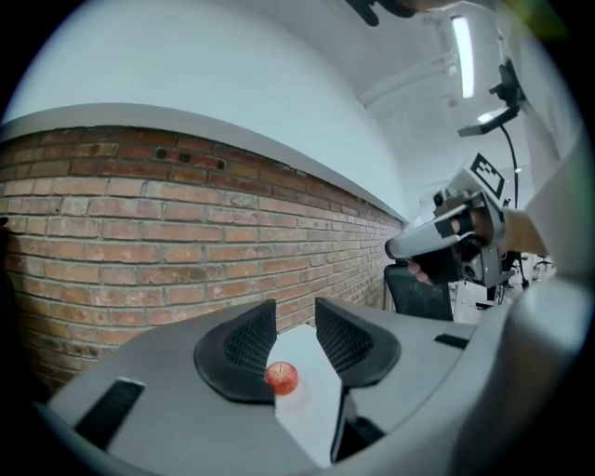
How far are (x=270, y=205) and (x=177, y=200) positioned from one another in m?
0.309

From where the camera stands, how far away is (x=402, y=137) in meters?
2.106

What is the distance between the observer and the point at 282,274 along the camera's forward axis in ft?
1.716

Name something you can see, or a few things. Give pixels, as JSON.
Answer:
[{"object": "apple", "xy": [280, 376]}]

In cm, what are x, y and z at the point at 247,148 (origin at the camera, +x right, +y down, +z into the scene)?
(-16.1, -29.2, 41.0)

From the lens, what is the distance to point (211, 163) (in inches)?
15.00

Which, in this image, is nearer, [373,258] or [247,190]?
[247,190]

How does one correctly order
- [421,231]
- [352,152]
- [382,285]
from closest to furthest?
[421,231], [352,152], [382,285]

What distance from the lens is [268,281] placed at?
48.4 centimetres

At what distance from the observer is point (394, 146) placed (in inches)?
93.43

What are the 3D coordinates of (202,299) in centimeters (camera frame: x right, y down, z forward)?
(-27.0, 18.4, 33.8)

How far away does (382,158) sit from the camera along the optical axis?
50.97 inches

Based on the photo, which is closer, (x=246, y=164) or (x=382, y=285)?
(x=246, y=164)

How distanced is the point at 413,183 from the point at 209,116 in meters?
3.443

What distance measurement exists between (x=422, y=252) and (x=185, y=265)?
0.483 m

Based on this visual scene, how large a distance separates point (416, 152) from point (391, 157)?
1179 mm

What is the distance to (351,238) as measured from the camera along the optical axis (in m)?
0.896

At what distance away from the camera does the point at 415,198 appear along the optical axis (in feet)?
7.507
